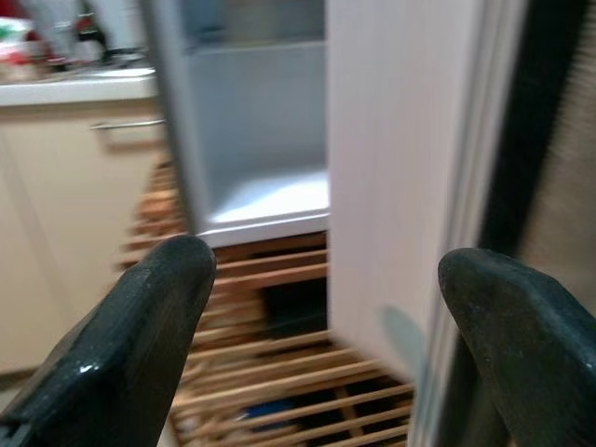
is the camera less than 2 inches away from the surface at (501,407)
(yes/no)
no
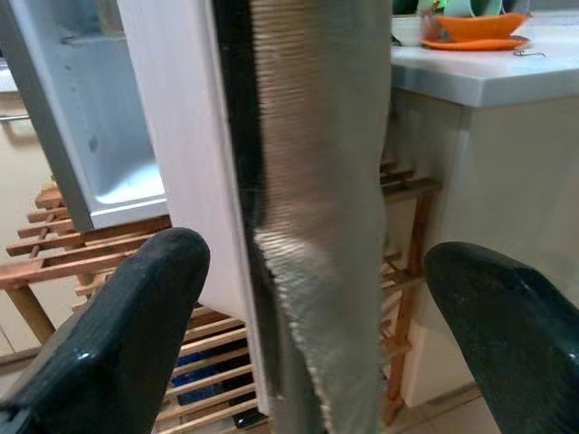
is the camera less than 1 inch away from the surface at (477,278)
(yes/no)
no
